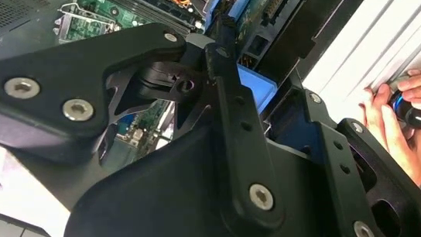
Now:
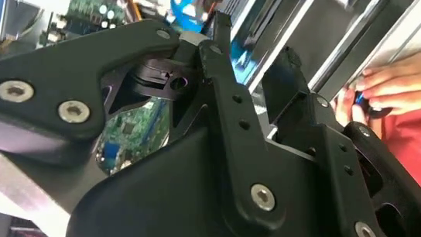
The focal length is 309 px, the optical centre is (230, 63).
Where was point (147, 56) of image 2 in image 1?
on the gripper
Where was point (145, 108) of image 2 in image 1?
hidden
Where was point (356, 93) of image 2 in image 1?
[396, 92]
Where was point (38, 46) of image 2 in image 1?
out of view
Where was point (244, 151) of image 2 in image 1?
on the gripper
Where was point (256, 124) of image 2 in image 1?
on the gripper
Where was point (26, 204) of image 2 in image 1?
on the gripper
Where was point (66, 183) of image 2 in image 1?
on the gripper
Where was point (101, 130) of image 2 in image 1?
on the gripper
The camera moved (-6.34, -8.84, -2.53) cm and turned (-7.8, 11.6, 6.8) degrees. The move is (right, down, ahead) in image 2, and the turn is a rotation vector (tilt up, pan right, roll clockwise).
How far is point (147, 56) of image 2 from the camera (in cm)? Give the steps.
Same point in image 1: it moves with the camera, so can't triangulate
Depth ≈ 9.7 cm
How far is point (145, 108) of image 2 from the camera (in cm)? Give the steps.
Same point in image 1: hidden, so can't triangulate
Depth ≈ 44.4 cm
